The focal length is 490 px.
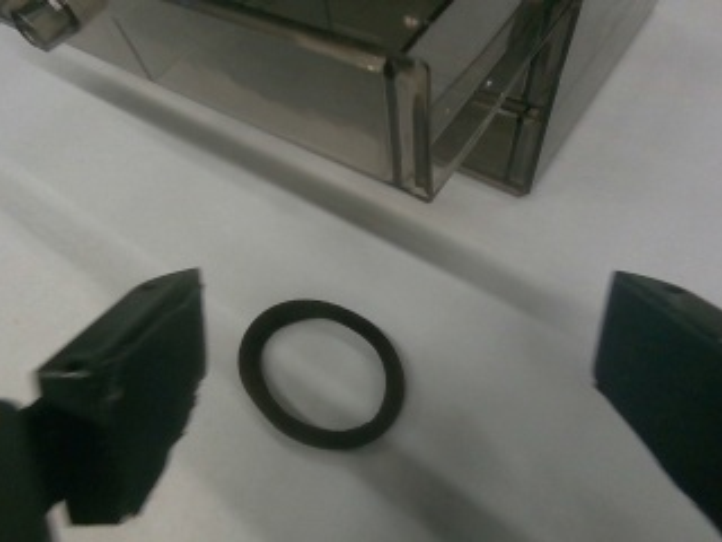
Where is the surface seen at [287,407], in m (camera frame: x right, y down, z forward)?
(-0.022, 0.041, 0.146)

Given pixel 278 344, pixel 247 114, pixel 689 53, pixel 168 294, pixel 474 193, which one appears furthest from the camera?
pixel 689 53

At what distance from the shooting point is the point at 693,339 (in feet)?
0.241

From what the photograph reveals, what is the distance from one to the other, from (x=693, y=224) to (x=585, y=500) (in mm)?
100

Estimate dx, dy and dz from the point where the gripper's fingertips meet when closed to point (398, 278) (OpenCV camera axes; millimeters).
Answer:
(6, -4, 53)

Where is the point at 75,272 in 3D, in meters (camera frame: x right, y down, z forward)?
(-0.106, 0.000, 0.180)

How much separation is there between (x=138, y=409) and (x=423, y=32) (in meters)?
0.067

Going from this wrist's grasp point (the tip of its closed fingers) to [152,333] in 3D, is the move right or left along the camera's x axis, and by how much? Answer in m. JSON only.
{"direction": "left", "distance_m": 0.037}

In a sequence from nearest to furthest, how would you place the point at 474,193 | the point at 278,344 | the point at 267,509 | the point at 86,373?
the point at 86,373, the point at 267,509, the point at 278,344, the point at 474,193

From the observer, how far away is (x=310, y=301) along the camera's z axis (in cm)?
16.3

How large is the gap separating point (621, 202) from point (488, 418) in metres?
0.093

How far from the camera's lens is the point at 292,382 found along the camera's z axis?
15.0 cm

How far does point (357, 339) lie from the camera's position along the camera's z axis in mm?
155

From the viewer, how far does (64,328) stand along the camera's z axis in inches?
6.59

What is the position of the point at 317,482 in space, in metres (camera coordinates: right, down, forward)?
(-0.012, 0.058, 0.134)

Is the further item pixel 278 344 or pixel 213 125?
pixel 213 125

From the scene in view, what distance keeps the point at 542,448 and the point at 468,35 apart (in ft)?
0.349

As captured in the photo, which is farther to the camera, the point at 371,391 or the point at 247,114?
the point at 371,391

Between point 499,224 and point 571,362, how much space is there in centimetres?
5.3

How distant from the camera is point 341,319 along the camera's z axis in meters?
0.158

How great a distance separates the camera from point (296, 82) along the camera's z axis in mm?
85

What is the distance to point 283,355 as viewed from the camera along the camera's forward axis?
0.155 m

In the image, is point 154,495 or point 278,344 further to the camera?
point 278,344

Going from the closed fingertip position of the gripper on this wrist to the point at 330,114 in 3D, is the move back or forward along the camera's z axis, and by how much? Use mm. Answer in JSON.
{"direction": "back", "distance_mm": 26}

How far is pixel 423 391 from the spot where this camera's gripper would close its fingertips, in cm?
4.5

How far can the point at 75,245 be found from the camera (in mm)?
186

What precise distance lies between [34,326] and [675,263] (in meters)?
0.217
